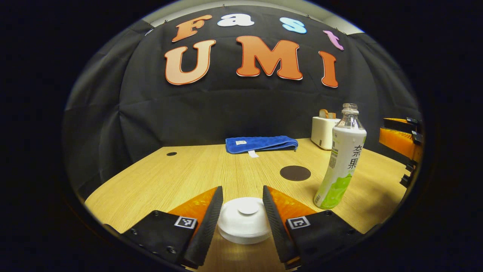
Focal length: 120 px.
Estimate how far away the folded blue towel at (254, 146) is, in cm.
57.4
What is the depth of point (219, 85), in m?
0.560
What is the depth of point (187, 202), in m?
0.096
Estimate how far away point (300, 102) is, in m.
0.575
